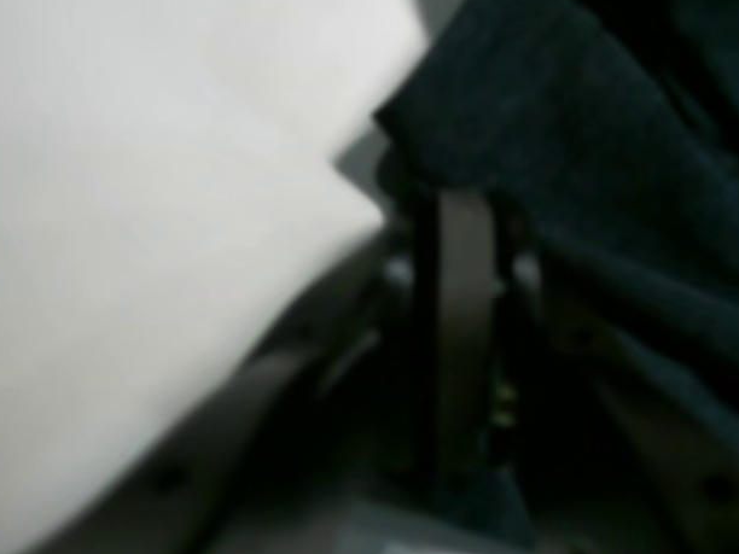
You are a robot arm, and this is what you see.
point (268, 263) distance to camera: 11.6 cm
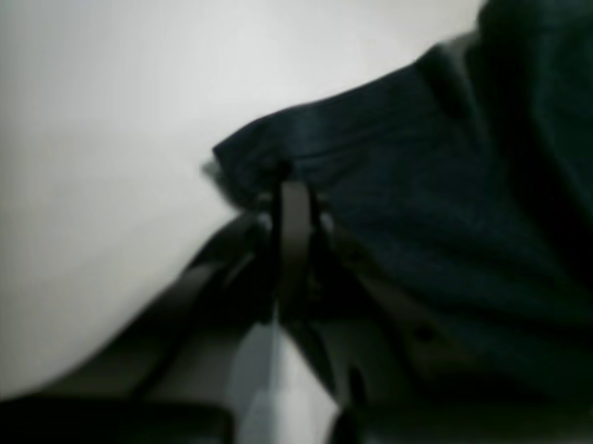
point (590, 66) distance to camera: 16.0 cm
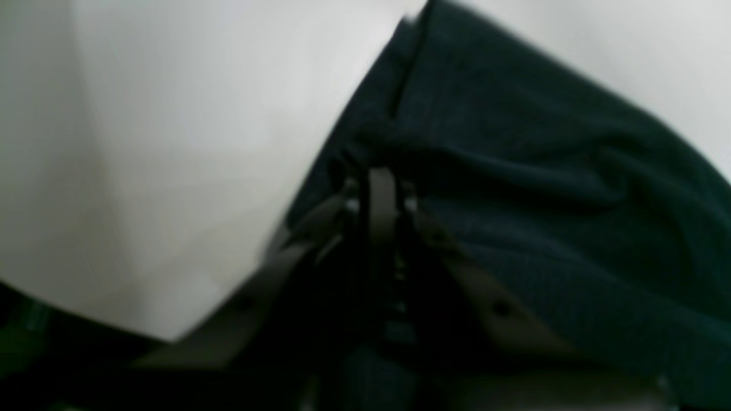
point (639, 169) distance to camera: 16.0 cm
